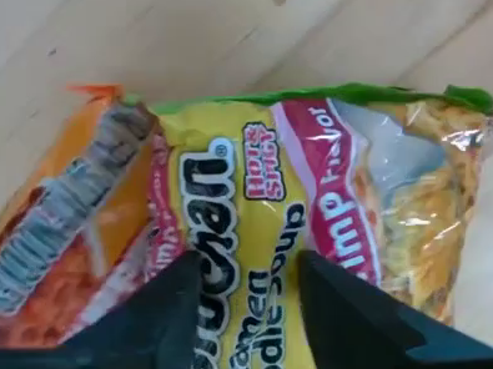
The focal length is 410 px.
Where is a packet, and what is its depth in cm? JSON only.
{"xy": [326, 170], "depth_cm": 9.7}
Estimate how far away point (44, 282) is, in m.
0.11
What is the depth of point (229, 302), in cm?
9.6
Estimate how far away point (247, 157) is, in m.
0.09
